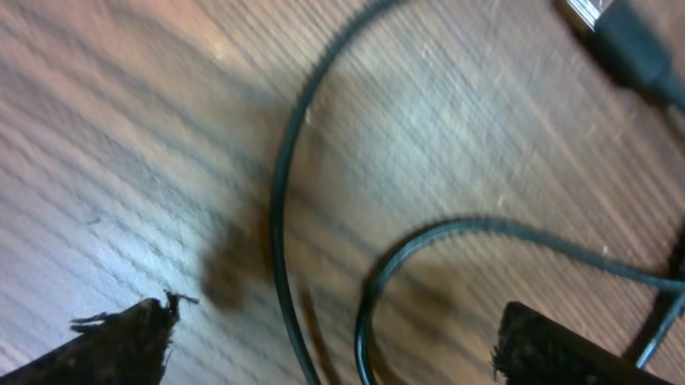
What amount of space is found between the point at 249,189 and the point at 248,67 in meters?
0.04

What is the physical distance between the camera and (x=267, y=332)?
0.382ft

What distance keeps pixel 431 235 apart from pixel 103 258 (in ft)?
0.35

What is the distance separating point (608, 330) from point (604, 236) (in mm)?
36

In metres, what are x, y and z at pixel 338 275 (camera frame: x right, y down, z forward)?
(0.000, 0.028, 0.115)

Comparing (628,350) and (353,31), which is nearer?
(353,31)

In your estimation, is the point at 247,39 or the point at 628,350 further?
the point at 628,350

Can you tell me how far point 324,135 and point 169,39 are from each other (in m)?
0.05

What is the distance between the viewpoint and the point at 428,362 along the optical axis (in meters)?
0.12

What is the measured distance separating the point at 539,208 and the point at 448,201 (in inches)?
1.25

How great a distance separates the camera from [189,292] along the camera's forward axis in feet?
0.37

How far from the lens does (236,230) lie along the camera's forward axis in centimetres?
11.1

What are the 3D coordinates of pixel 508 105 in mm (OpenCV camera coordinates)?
(54, -28, 111)

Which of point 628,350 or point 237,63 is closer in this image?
point 237,63

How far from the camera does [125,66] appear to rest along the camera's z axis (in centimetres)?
10.2

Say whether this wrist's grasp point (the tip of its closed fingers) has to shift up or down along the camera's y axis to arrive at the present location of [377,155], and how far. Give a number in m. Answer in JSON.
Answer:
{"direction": "up", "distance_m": 0.046}

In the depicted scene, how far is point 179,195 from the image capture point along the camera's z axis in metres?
0.11

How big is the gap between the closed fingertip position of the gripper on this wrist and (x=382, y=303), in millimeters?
27

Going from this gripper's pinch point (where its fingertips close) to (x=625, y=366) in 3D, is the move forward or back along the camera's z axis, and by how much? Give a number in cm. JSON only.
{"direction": "back", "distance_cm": 3.4}

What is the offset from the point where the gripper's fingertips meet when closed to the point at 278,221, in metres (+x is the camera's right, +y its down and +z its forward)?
(-0.019, -0.025, 0.016)

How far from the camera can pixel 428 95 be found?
0.11 meters

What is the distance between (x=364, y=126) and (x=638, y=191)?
0.10m

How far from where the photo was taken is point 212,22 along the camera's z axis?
0.10 metres

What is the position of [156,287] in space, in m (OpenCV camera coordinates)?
(-0.059, 0.031, 0.112)

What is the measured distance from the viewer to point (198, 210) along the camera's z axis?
109 mm
